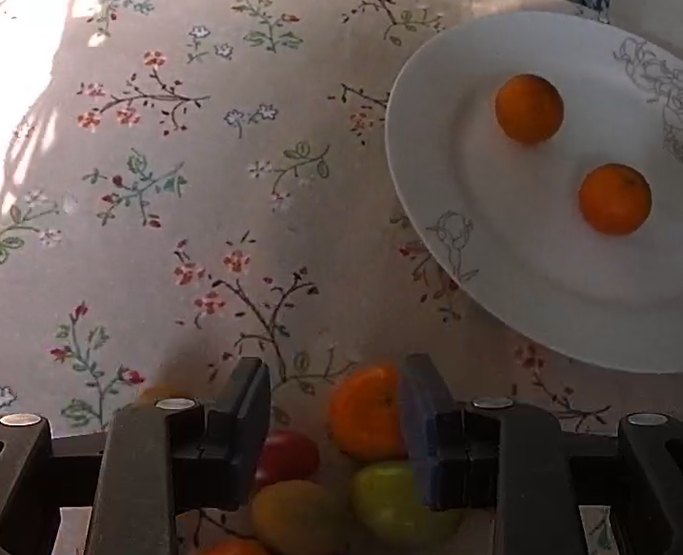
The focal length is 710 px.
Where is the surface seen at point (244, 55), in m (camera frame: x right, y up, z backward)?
(-0.048, 0.107, -0.332)

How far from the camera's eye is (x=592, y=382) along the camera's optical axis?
0.852 ft

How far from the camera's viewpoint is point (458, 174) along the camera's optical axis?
0.973ft

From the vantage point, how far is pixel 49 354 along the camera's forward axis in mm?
240

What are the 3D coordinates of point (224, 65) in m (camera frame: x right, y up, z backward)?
(-0.056, 0.100, -0.326)

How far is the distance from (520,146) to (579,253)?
0.059 metres

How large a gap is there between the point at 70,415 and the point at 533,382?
6.53 inches

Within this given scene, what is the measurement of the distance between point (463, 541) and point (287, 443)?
66mm

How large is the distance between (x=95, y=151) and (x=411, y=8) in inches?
7.24

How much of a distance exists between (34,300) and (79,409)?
48mm

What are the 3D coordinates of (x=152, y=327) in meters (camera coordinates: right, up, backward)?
(-0.068, -0.019, -0.253)

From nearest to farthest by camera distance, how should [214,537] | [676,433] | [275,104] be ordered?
[676,433]
[214,537]
[275,104]

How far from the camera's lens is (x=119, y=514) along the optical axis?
0.244 feet

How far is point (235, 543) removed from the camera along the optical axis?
8.11 inches

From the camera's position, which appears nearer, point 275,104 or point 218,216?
point 218,216

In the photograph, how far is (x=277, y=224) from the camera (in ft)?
0.921

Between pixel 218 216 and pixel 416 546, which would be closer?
pixel 416 546

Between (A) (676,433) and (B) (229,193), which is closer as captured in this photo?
(A) (676,433)

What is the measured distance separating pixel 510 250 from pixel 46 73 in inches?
8.98

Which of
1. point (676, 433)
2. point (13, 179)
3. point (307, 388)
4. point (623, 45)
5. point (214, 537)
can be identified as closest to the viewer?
point (676, 433)

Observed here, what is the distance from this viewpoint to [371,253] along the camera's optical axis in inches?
11.05

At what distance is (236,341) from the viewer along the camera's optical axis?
252 mm

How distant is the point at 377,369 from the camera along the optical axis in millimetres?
231
